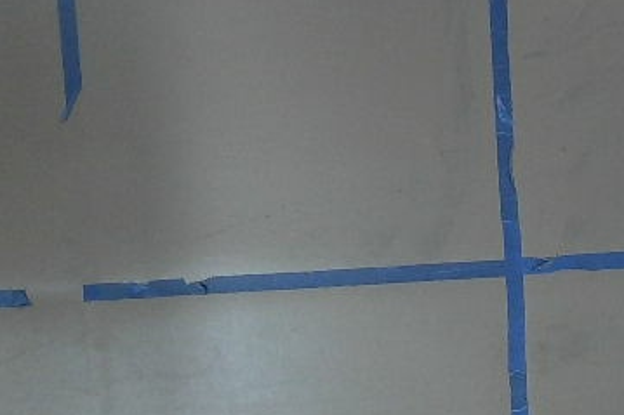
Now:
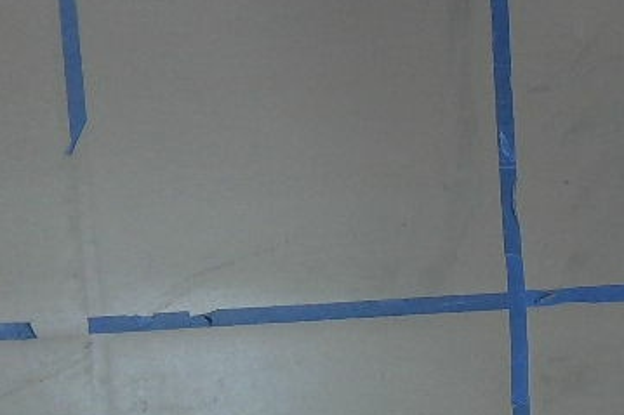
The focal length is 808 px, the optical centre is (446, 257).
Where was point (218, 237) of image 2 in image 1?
[214, 203]
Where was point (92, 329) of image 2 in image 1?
[88, 296]
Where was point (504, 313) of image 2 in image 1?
[501, 280]
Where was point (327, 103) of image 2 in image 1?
[324, 68]
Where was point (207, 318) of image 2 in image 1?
[203, 285]
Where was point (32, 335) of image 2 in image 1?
[27, 303]
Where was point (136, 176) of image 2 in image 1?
[132, 142]
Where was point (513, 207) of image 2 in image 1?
[510, 174]
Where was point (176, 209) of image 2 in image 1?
[172, 175]
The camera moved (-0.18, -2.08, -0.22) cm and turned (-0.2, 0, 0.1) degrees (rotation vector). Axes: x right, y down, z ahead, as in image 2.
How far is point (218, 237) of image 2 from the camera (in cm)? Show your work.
In image 1: (214, 203)
Lens distortion: small
With the camera's turn undone = (214, 203) rotated by (0.2, 0, -0.1) degrees = (214, 201)
Parallax in y = 201 - 237 = -36 px
Pixels from centre = 201 - 257 = -56 px
Depth = (focal length × move down - pixels from centre × move ahead) / parallax = (808 × (-2.08) - (-56) × (-0.22)) / (-36) = (-1680.64 - 12.32) / (-36) = -1692.96 / (-36) = 47.0 cm
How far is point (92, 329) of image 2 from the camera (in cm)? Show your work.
In image 1: (88, 296)
Lens distortion: small
With the camera's turn undone = (88, 296) rotated by (0.2, 0, -0.1) degrees = (88, 294)
Parallax in y = 294 - 329 = -35 px
Pixels from centre = 294 - 257 = 37 px
Depth = (focal length × move down - pixels from centre × move ahead) / parallax = (808 × (-2.08) - 37 × (-0.22)) / (-35) = (-1680.64 - (-8.14)) / (-35) = -1672.5 / (-35) = 47.8 cm
